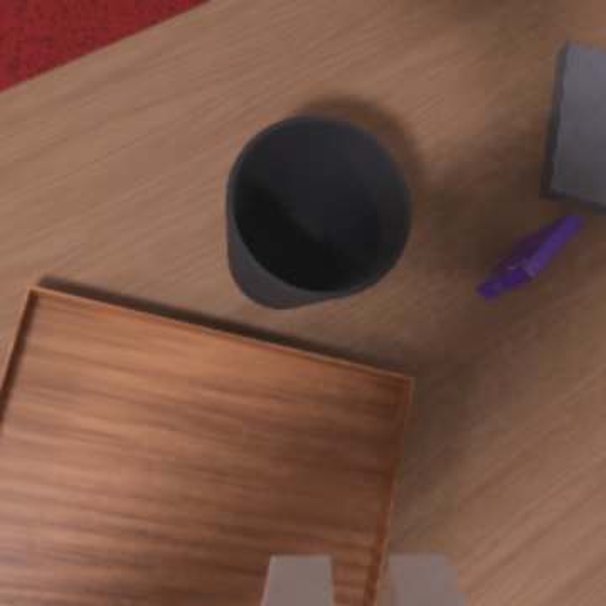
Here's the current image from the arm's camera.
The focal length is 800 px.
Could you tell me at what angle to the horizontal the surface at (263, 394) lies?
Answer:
Around 0 degrees
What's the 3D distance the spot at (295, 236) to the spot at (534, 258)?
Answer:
Around 13.0 cm
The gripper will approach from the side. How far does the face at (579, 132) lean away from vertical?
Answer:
Around 90 degrees
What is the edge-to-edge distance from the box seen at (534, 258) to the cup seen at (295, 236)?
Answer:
Around 7.9 cm
